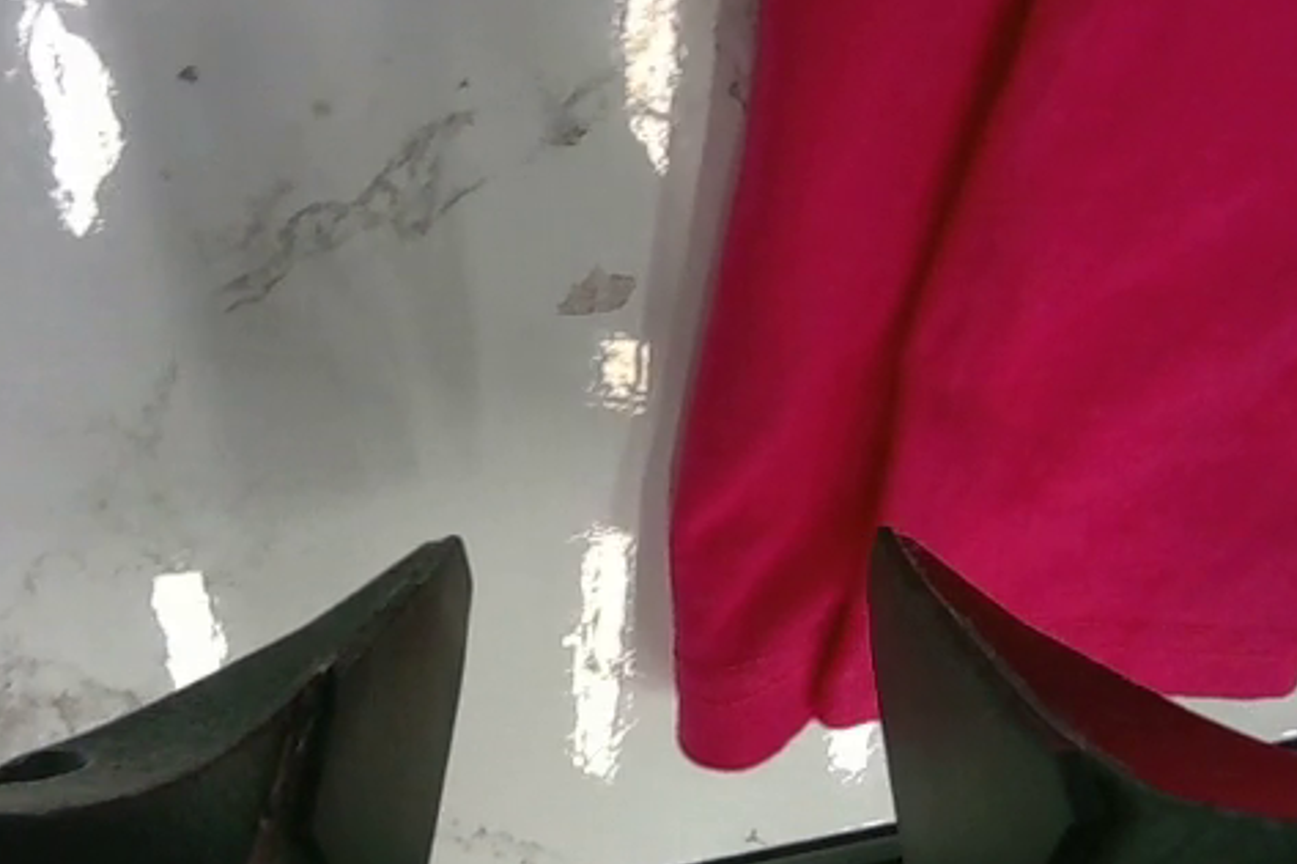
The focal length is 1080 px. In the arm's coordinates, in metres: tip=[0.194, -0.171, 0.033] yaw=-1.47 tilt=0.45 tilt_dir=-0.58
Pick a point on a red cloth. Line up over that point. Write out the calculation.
Red cloth: at (1131, 209)
Where the gripper would land: (613, 467)
Gap right in the image ≈ 0.082 m
Gap up in the image ≈ 0.036 m
Image right, in the arm's axes = (cos(yaw), sin(yaw)) = (cos(-1.47), sin(-1.47)) = (0.101, -0.995)
Image up, in the arm's axes = (-sin(yaw), cos(yaw)) = (0.995, 0.101)
Move = gap right × image right + gap up × image up = 0.082 × (0.101, -0.995) + 0.036 × (0.995, 0.101) = (0.044, -0.078) m
Goal = tip + move = (0.194, -0.171) + (0.044, -0.078) = (0.238, -0.249) m
Distance to move = √(0.044² + (-0.078)²) = 0.090 m
Lined up already (within 0.02 m)? 0.090 ≥ 0.02, so no
